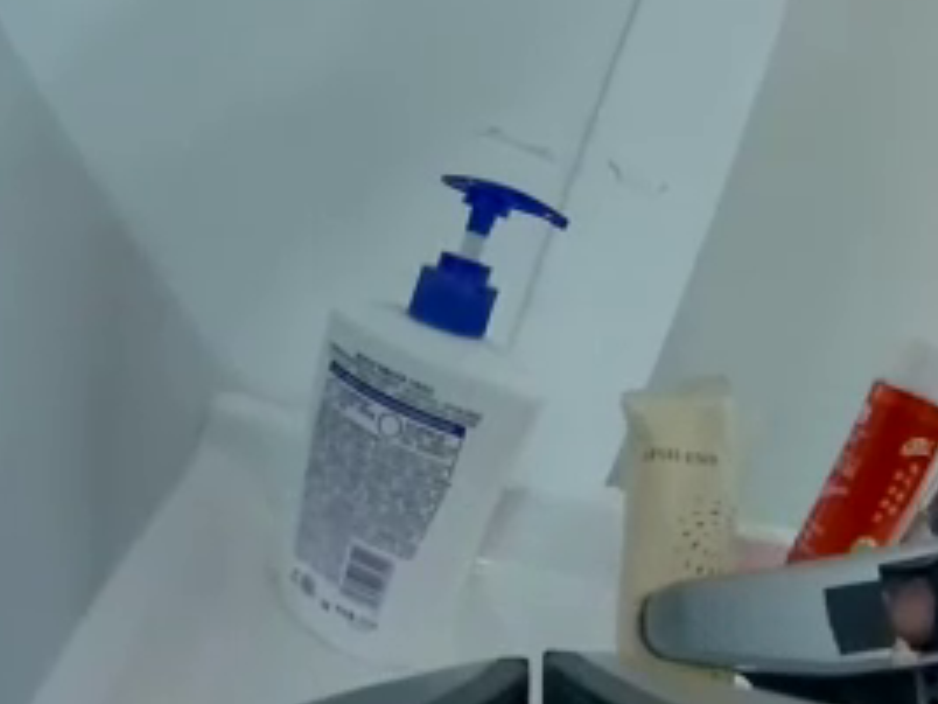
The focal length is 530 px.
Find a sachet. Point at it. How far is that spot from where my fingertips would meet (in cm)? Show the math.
Where the fingertips would meet: at (573, 638), depth ≈ 11.0 cm
Sachet: at (677, 488), depth ≈ 19.2 cm
Forward = object depth − fingertip depth = 19.2 − 11.0 = 8.2 cm
Right of the fingertips ≈ 4.4 cm
Down from the fingertips ≈ -1.8 cm
Distance = √(forward² + right² + down²) = √(8.2² + 4.4² + (-1.8)²) = 9.5 cm
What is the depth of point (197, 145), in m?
0.244
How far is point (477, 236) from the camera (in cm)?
18.7
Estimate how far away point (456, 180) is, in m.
0.179
